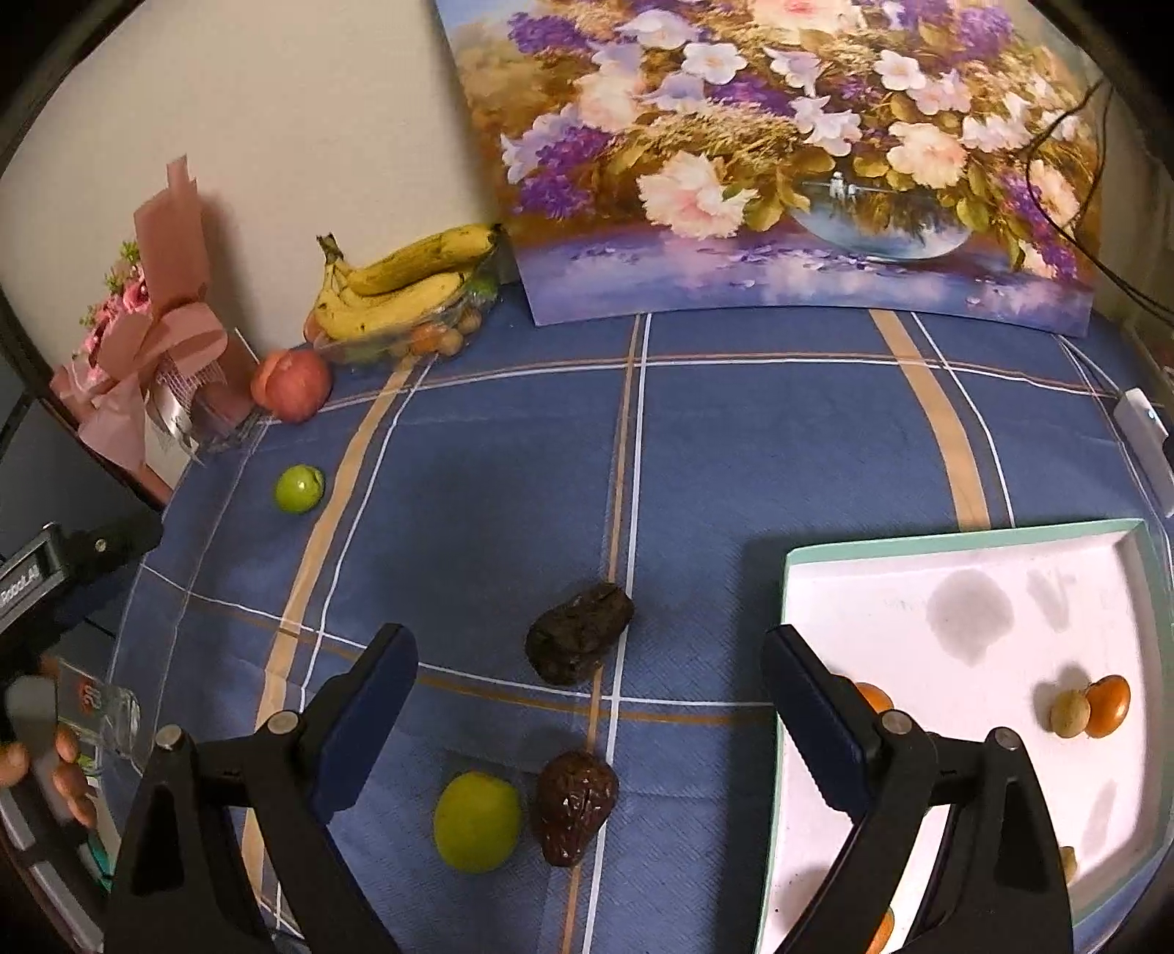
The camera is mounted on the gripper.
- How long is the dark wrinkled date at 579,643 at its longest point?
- 5.5 centimetres
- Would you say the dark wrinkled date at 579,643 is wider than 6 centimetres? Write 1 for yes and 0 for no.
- 0
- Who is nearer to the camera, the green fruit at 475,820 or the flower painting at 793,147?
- the green fruit
